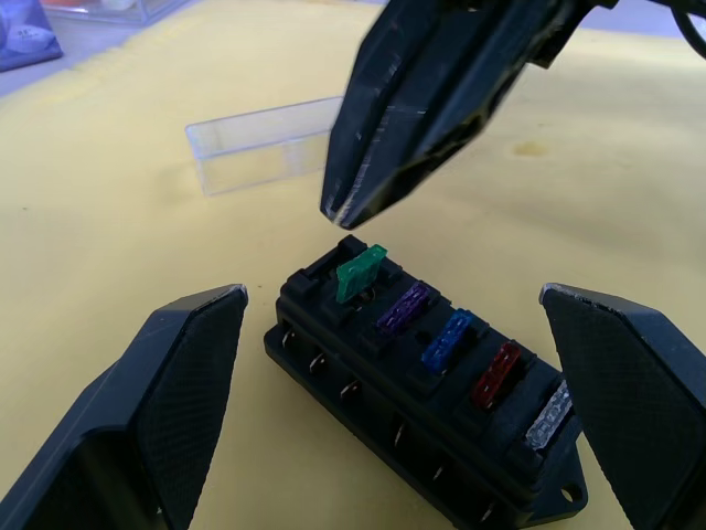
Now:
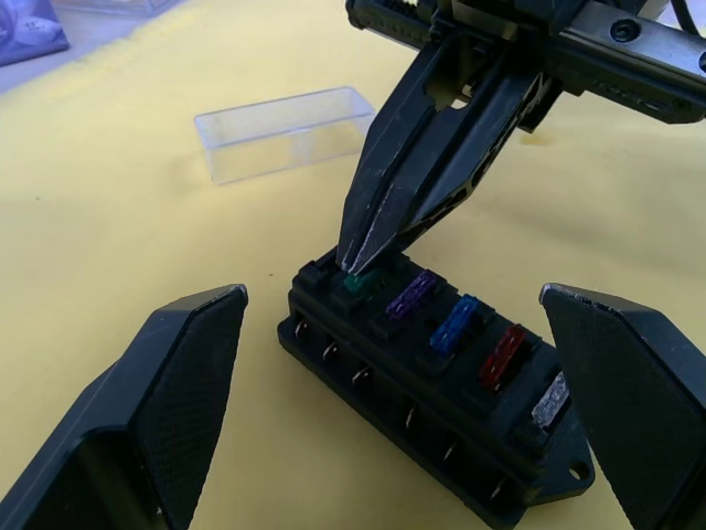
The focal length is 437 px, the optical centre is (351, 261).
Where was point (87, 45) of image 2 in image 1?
[81, 54]
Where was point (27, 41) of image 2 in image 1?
[19, 49]
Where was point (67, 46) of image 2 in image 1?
[61, 55]
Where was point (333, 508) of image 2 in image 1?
[319, 527]
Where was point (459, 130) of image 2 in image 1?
moved
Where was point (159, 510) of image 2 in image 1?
on the gripper
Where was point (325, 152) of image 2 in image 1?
[317, 163]
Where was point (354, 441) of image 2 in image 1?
[342, 457]
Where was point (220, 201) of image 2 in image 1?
[210, 211]
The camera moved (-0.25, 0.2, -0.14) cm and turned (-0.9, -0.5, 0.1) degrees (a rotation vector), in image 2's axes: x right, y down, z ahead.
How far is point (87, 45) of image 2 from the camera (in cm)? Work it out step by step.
Match in image 1: (81, 54)
Lens distortion: small
Without the rotation = (81, 54) rotated by (0.9, 0.5, -0.1) degrees = (84, 47)
Disparity in x = 84 - 87 = -3 px, too small to triangulate
Estimated depth ~ 37.6 cm
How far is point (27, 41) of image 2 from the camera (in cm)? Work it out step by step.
Match in image 1: (19, 49)
Lens distortion: small
Without the rotation = (19, 49) rotated by (0.9, 0.5, -0.1) degrees = (22, 42)
Disparity in x = 22 - 27 = -5 px, too small to triangulate
Estimated depth ~ 35.0 cm
